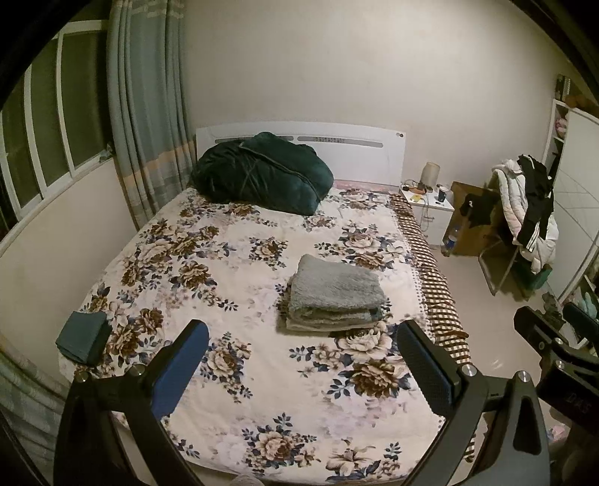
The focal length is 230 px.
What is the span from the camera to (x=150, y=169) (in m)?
1.369

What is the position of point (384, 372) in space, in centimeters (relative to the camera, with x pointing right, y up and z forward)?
(26.2, -37.2, 64.4)

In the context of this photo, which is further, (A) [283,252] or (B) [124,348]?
(A) [283,252]

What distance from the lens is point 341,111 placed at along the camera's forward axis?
1623 millimetres

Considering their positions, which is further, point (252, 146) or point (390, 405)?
point (252, 146)

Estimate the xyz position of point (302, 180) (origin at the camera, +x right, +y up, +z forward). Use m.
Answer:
(-0.003, 0.510, 1.469)

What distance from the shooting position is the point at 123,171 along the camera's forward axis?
1.151m

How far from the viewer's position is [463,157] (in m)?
1.697

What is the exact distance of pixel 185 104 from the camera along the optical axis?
4.836 feet

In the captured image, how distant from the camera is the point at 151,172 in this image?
138.3 cm

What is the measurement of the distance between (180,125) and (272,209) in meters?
1.190

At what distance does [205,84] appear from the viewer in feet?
4.769

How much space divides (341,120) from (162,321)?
1.889 m

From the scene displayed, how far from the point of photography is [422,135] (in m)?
1.649

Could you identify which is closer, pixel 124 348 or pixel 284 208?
pixel 124 348

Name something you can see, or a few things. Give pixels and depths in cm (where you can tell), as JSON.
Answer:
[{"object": "dark green quilt", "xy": [262, 174], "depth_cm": 142.4}, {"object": "white nightstand", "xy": [430, 214], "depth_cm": 176.7}, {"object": "clothes-laden chair", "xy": [524, 224]}, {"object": "grey fluffy towel", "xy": [333, 295], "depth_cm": 80.7}, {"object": "flowered bedspread", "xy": [232, 268], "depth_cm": 101.3}, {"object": "small dark green folded cloth", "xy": [82, 336]}]

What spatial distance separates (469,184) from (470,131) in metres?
0.580

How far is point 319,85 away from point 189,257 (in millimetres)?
1620
